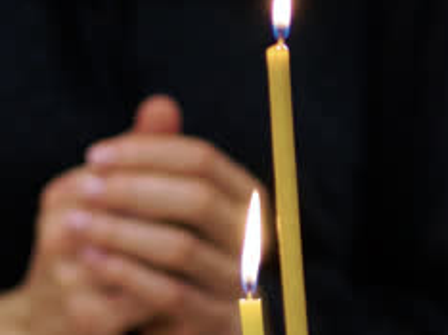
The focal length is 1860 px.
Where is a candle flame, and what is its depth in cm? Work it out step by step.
Position in the image: (251, 245)
Opposite edges: (249, 293), (255, 190)
Size in pixels = sqrt((255 - 249)**2 + (293 - 190)**2) = 103 px
True size ~ 3.5 cm
Depth = focal length * true size / size in pixels = 1860 * 3.5 / 103 = 63.2 cm
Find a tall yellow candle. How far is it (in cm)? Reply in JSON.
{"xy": [295, 297], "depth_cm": 55.1}
